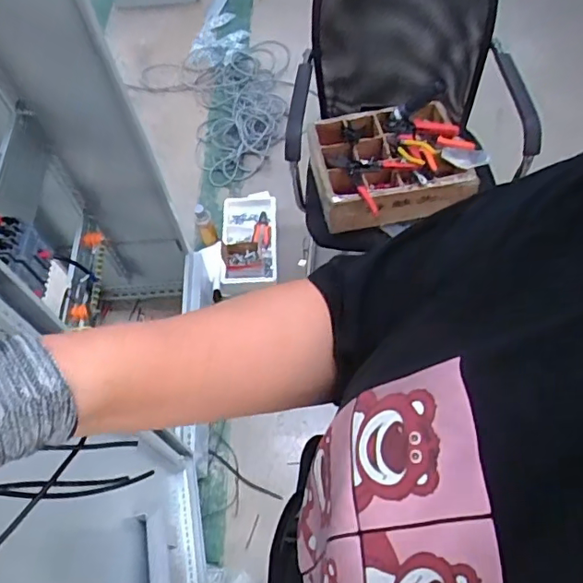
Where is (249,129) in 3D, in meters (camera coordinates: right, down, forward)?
(-0.148, -0.572, 1.881)

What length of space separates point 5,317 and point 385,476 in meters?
0.43

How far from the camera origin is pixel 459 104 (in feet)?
4.81

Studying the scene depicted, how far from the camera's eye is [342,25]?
43.73 inches

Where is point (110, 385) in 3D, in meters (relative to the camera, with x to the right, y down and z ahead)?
(-0.082, 0.043, 0.242)

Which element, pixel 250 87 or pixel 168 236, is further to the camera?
pixel 250 87

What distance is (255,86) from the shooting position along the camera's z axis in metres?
2.01

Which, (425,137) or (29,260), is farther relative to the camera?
(425,137)

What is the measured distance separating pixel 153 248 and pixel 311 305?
46.92 inches

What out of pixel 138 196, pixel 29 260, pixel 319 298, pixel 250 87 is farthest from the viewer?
pixel 250 87

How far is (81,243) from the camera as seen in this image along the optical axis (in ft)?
4.11

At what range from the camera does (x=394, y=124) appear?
127.3 centimetres

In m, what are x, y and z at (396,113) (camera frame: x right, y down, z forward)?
(0.248, -0.423, 1.261)

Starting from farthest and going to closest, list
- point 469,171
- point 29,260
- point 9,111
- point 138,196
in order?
point 138,196 → point 469,171 → point 9,111 → point 29,260

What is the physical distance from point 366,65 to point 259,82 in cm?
89.0

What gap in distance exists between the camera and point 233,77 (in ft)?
6.71

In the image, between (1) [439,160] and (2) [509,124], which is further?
(2) [509,124]

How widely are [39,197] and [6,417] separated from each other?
1155 millimetres

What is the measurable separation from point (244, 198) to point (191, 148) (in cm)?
29.4

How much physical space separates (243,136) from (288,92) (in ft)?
0.89

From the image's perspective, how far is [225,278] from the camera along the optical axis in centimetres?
156.0

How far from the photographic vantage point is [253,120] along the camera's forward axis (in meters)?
1.90

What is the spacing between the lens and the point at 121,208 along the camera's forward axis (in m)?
1.31
